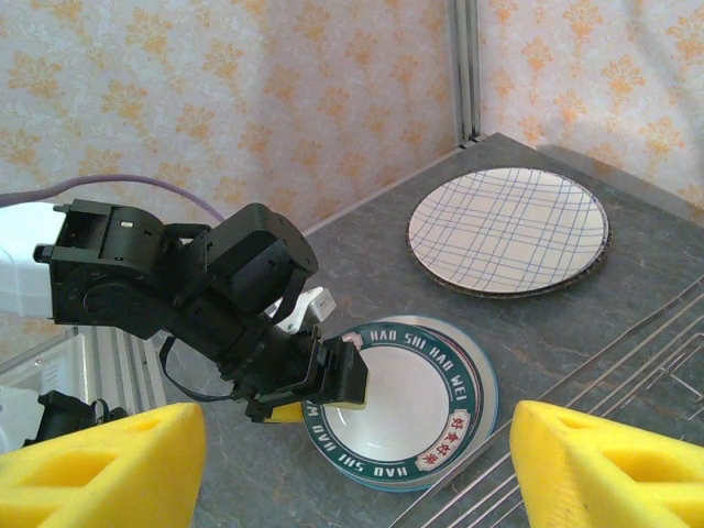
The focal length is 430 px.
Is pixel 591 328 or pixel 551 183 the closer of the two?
pixel 591 328

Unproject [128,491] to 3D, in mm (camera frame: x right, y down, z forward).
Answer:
(-34, 35, 64)

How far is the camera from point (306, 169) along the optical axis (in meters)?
0.754

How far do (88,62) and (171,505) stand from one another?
609 mm

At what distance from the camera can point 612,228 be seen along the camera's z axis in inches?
23.05

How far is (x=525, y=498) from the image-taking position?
3.44 inches

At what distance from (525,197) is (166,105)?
527 millimetres

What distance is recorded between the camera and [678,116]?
51.3 cm

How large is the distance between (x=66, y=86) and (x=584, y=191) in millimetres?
692

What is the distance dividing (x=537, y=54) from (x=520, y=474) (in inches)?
27.80

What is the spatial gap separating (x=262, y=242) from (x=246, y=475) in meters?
0.298

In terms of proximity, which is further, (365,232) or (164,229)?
(365,232)

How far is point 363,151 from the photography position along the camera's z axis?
0.792 metres

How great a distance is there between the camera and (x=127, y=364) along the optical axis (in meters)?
0.619

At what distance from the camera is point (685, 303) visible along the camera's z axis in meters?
0.484

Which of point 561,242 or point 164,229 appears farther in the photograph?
point 561,242

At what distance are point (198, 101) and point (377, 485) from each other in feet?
1.785

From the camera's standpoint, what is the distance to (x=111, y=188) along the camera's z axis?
61.8 centimetres

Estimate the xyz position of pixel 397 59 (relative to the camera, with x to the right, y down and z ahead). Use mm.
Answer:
(70, -339, 723)

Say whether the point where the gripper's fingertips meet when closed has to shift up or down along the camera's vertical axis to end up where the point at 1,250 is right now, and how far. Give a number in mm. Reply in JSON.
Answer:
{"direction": "up", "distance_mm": 41}

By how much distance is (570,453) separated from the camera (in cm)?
6.9

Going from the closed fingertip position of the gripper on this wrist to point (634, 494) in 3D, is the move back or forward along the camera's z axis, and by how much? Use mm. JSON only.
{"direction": "back", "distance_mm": 36}

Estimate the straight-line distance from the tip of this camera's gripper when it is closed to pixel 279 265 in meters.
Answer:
0.230

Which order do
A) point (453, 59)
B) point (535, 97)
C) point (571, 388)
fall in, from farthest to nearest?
point (453, 59)
point (535, 97)
point (571, 388)

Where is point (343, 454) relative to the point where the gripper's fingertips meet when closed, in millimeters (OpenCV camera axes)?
(-13, 158, 333)

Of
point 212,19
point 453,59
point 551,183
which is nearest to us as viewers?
point 212,19

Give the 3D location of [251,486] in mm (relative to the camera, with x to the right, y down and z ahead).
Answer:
(-112, 241, 454)
